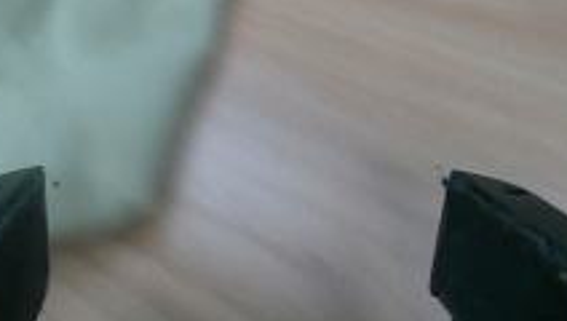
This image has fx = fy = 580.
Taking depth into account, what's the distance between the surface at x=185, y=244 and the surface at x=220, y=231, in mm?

roughly 9 mm

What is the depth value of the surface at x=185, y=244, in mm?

roughly 130 mm

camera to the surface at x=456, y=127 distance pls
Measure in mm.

roughly 148 mm

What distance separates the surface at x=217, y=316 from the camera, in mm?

roughly 123 mm

